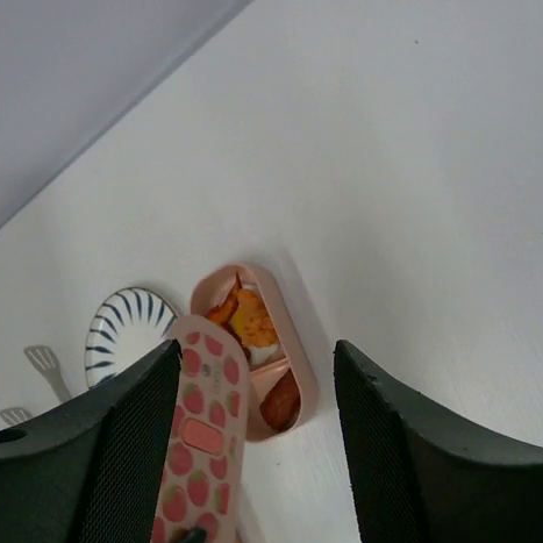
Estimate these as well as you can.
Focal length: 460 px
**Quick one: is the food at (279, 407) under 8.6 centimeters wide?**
Yes.

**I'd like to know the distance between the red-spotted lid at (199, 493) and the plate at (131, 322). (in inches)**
13.7 inches.

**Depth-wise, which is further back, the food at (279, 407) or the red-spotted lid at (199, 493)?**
The food.

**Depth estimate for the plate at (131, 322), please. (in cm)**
62.8 centimeters.

